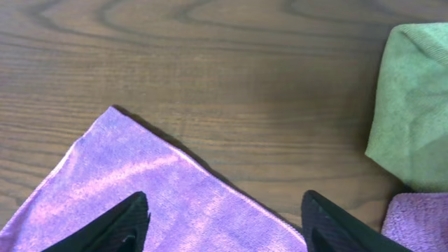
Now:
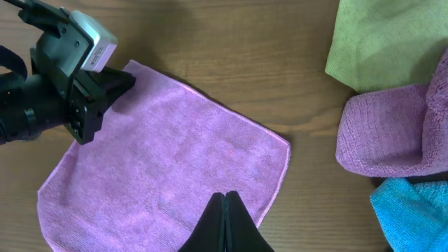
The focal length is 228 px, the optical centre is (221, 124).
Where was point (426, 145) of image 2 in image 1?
out of view
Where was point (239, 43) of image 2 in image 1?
[254, 101]
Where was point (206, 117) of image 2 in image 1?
[204, 200]
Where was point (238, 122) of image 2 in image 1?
[247, 208]
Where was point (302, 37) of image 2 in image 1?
[334, 102]
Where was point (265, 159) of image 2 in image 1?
out of view
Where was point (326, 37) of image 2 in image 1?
[364, 105]
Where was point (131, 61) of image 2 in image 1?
[109, 108]
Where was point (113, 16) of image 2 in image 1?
[93, 45]
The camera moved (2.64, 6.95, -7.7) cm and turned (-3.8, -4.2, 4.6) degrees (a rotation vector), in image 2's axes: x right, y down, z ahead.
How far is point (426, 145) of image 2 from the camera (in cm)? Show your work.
In image 1: out of view, so can't triangulate
Estimated depth ≈ 23.5 cm
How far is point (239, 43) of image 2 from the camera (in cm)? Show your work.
In image 1: (254, 101)
Lens distortion: small
Corrected for the turn = (254, 101) rotated by (3.8, 4.2, -4.6) degrees = (269, 82)
Parallax in y = 82 − 43 = 39 px
Pixels from centre = 82 − 124 = -42 px
Depth = (focal length × move down − pixels from centre × move ahead) ÷ parallax = (228 × 6.95 − (-42) × (-7.7)) ÷ 39 = (1584.6 − 323.4) ÷ 39 = 1261.2 ÷ 39 = 32.3 cm
